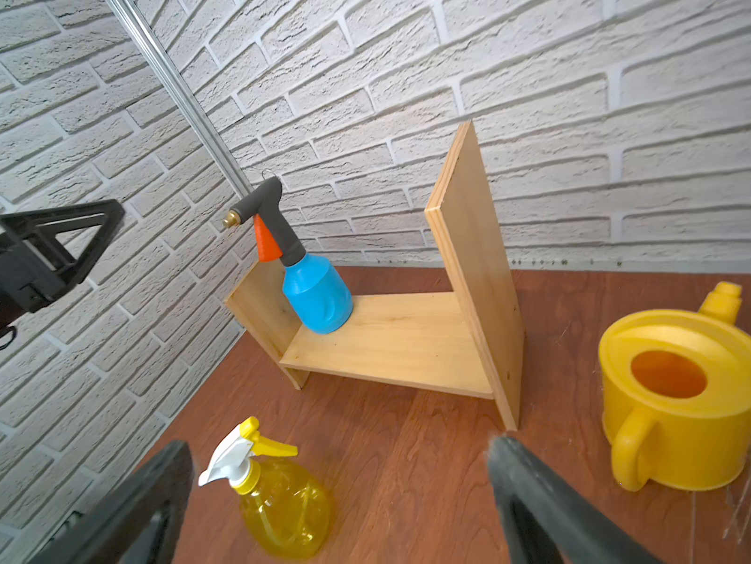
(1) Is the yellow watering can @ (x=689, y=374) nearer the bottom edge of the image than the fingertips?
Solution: no
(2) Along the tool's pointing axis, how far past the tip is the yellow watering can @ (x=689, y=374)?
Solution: 132 millimetres
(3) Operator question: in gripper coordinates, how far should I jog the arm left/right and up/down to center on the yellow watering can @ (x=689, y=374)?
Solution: right by 273 millimetres and down by 89 millimetres
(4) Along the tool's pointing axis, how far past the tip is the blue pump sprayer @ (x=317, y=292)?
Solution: 373 millimetres
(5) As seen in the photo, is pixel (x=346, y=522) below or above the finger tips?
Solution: below
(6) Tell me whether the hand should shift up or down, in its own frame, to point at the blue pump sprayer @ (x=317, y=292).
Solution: down
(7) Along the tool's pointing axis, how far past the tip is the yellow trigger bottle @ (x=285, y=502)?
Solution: 157 millimetres
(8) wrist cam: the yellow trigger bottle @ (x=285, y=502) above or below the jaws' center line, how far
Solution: down by 294 millimetres
